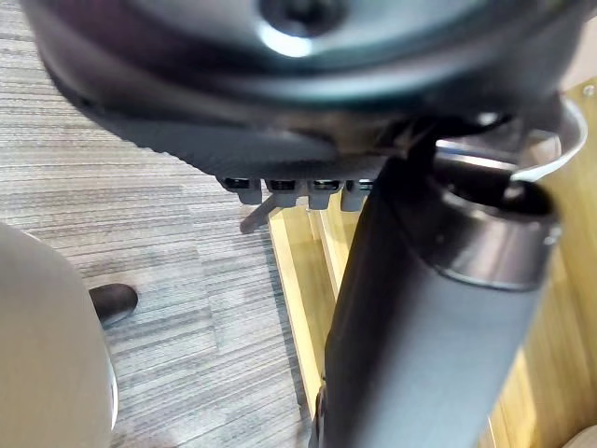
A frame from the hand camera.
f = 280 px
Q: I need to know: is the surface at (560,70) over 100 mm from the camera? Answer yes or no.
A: No
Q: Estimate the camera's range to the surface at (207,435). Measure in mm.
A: Roughly 516 mm from the viewpoint.
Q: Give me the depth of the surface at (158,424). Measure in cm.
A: 48.3 cm, roughly.
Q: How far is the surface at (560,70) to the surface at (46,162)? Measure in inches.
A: approx 25.2 in
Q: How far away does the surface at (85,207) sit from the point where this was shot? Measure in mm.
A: Estimated at 476 mm.
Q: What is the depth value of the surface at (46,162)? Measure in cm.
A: That's 45.8 cm.
